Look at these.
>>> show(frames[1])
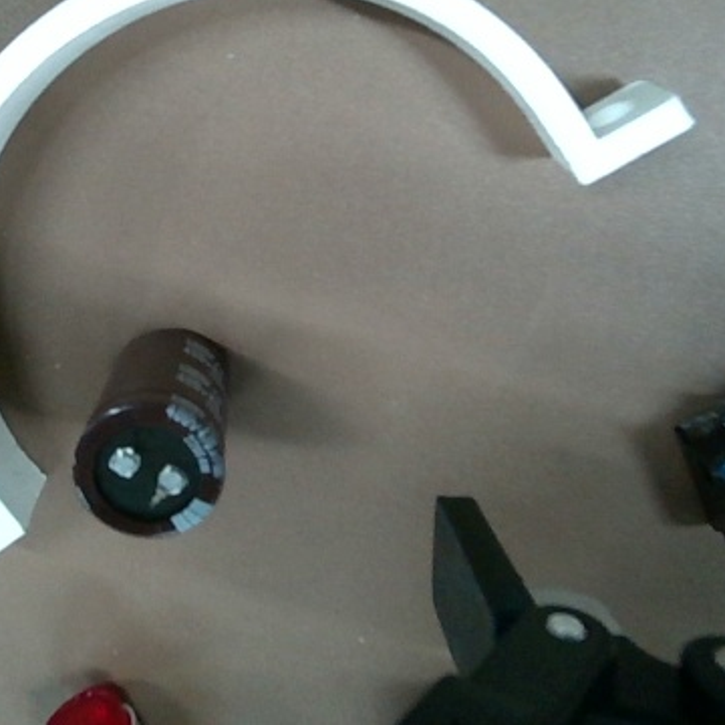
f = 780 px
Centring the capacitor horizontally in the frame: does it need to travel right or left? right
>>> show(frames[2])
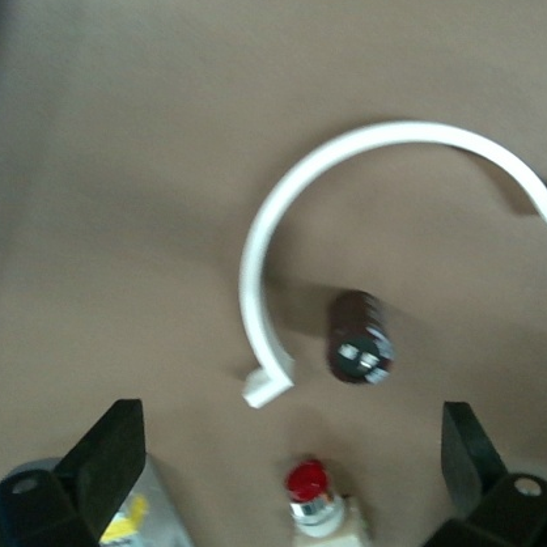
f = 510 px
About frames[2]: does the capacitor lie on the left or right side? right
